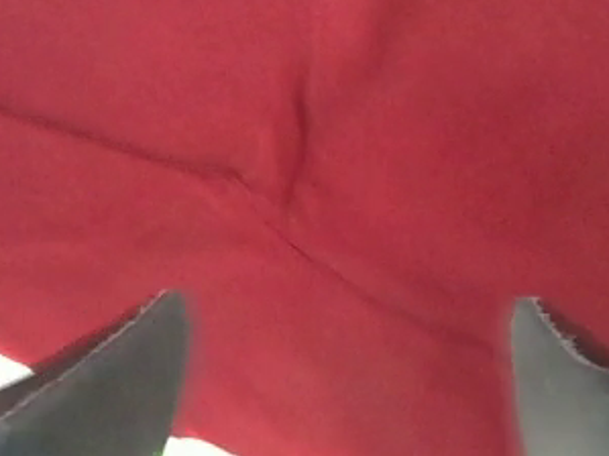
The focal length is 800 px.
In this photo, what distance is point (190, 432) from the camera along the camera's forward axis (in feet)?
1.036

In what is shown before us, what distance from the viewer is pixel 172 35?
31.0 cm

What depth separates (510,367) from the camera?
0.255 m

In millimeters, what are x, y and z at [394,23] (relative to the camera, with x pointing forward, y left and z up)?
(267, -30, 69)

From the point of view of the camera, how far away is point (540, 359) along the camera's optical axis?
12.0 cm

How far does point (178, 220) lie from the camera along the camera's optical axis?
1.026 feet

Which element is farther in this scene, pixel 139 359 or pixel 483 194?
pixel 483 194

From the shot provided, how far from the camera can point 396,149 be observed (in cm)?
26.9

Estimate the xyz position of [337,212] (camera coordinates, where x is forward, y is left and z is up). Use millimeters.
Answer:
(280, -12, 5)

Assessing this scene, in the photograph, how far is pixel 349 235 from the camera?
27.8 centimetres

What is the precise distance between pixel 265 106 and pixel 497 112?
0.282 ft

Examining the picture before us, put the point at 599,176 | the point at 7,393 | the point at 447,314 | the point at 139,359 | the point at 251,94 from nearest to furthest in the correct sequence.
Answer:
the point at 7,393 → the point at 139,359 → the point at 599,176 → the point at 447,314 → the point at 251,94

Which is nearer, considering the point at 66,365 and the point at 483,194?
the point at 66,365

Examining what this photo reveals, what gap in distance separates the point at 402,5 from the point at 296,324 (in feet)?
0.388

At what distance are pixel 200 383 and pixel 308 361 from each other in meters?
0.048

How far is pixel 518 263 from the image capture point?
25.2 cm

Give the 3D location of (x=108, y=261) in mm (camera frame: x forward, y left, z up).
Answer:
(330, 78, -14)

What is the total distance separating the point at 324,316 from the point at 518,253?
7.4cm

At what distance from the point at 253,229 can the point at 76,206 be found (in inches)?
3.31

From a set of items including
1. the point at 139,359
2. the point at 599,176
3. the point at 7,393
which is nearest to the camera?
the point at 7,393

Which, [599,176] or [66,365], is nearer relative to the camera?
[66,365]

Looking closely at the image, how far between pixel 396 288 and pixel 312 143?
0.059 m

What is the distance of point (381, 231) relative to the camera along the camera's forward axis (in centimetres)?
27.3
